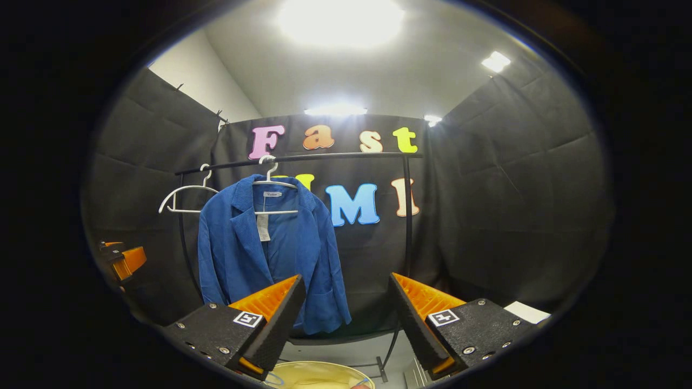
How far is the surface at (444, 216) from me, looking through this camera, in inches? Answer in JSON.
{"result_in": 41}
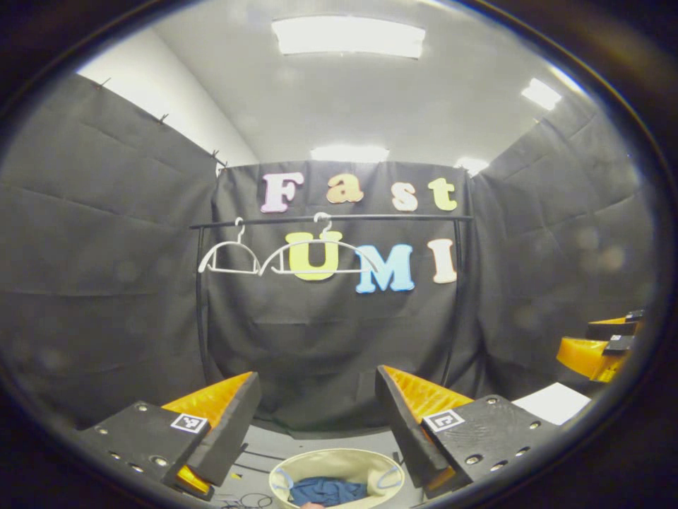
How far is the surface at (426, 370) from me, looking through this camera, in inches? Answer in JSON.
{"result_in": 45}
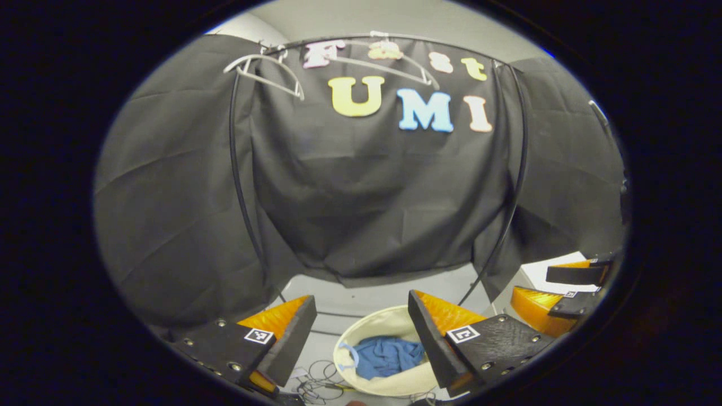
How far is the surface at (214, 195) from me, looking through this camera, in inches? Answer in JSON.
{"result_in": 27}
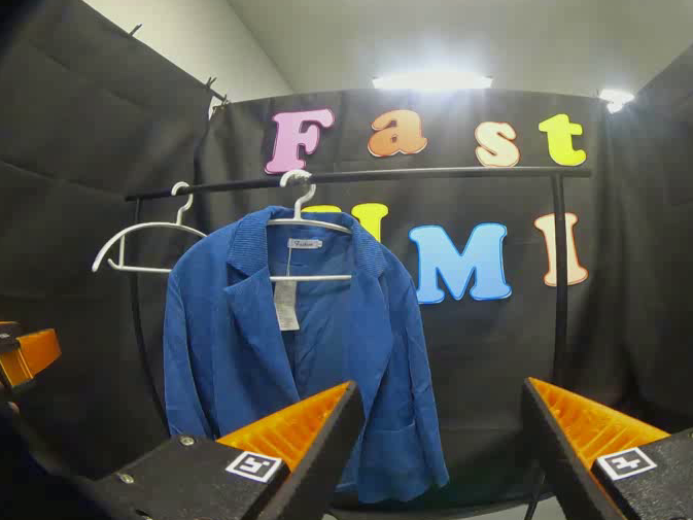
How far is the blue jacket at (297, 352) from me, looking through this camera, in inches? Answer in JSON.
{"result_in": 21}
